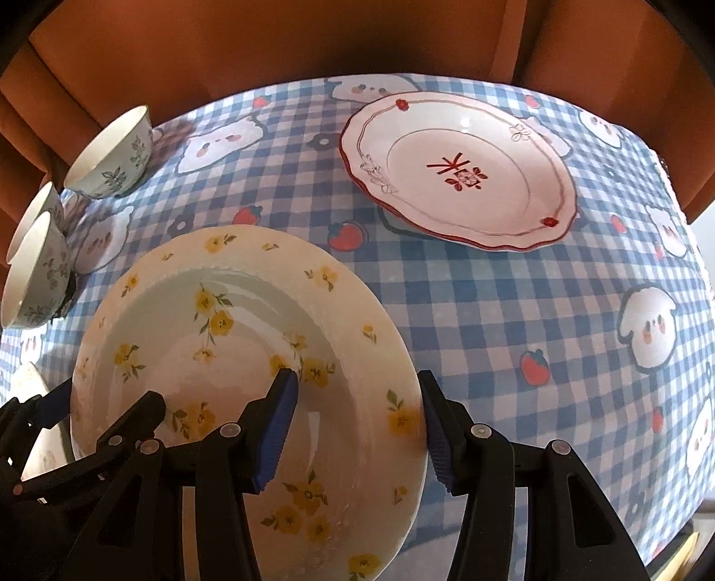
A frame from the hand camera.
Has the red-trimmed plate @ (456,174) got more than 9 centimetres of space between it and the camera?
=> Yep.
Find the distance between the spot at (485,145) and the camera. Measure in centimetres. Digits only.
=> 20.2
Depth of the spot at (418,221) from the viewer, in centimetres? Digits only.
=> 14.1
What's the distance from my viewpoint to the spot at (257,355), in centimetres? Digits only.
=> 12.6
